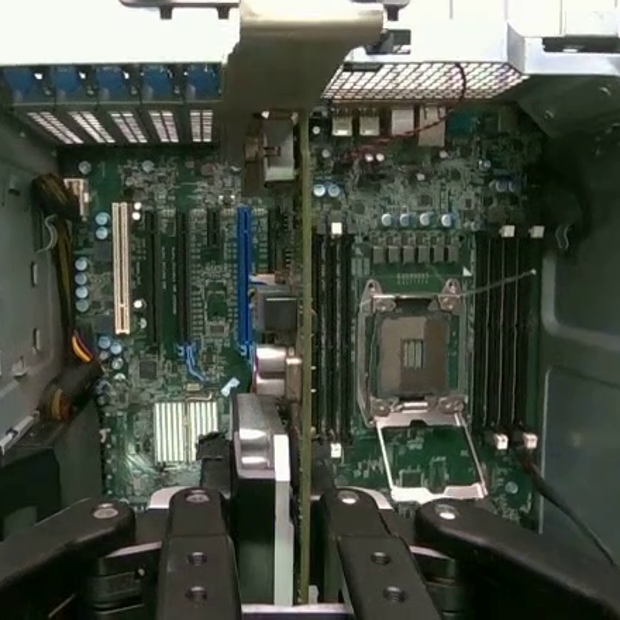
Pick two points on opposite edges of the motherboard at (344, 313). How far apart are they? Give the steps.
True size ~ 31.3 cm
Edge pixels: (75, 313), (531, 313)
Apparent size = 531 - 75 = 456 px
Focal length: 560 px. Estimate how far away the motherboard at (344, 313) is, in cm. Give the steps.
Depth = focal length * true size / apparent size = 560 * 31.3 / 456 = 38.4 cm
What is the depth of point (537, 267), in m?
0.381
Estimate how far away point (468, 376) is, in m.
0.387
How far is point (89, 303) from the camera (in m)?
0.374
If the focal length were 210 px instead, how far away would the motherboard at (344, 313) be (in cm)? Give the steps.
Depth = focal length * true size / apparent size = 210 * 31.3 / 456 = 14.4 cm
